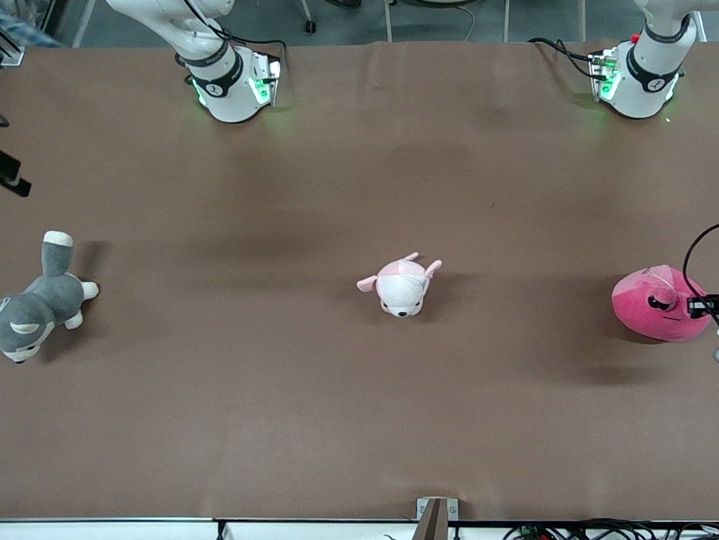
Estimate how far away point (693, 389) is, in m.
1.032
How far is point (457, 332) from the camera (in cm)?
108.4
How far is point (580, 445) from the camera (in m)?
0.998
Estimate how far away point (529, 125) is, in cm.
128.0
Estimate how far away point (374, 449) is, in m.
1.004
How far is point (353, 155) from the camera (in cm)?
125.3
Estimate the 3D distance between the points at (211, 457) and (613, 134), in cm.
119.4
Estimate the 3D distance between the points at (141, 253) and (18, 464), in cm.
48.6
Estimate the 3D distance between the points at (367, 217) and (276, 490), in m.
0.623
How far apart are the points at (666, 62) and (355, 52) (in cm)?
79.4
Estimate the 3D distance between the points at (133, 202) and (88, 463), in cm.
59.7
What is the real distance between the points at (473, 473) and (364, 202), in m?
0.662
